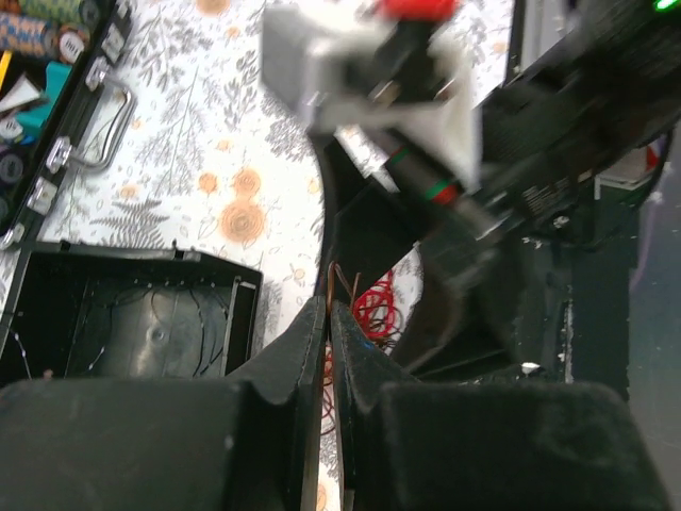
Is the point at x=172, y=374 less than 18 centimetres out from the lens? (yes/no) no
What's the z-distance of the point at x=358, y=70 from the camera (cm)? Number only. 10.6
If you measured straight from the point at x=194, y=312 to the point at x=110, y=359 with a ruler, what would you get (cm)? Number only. 8.3
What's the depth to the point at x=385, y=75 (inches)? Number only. 4.3
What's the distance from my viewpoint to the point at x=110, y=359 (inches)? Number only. 14.5
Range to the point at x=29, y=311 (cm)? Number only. 31.4
